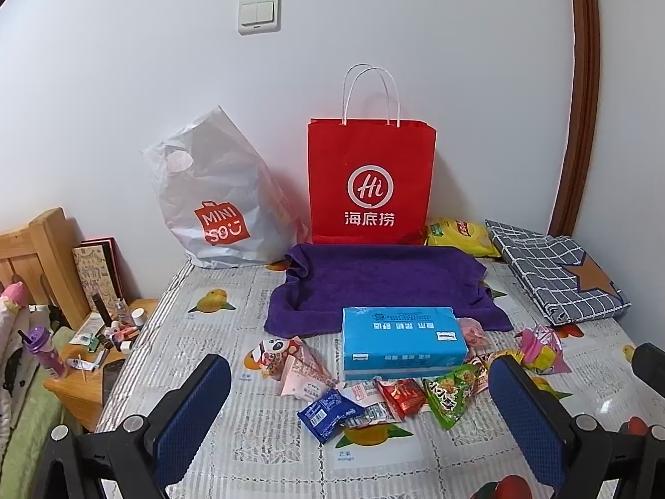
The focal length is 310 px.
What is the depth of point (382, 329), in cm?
37.9
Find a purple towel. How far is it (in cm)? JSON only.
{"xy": [380, 289], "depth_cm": 54.3}
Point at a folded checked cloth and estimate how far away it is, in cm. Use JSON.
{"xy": [560, 271], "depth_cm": 58.8}
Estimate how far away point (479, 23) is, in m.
0.492
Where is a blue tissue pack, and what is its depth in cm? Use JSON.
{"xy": [403, 340], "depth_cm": 36.7}
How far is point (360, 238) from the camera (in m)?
0.611
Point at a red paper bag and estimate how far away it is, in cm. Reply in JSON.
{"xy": [371, 181], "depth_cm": 54.9}
